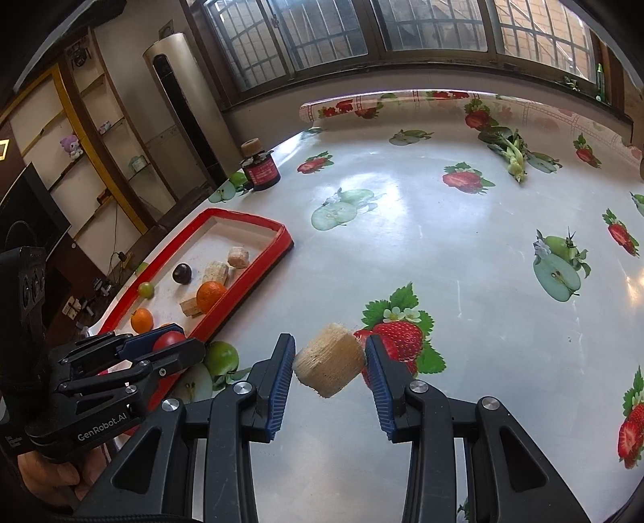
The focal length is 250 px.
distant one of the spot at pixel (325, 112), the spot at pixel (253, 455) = the spot at pixel (325, 112)
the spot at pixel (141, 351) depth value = 14.3 centimetres
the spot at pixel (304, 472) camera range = 13.2 centimetres
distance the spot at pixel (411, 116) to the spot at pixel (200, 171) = 205.3 centimetres
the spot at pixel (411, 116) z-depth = 44.0 centimetres
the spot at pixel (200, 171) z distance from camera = 187.9 centimetres
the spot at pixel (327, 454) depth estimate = 13.8 centimetres
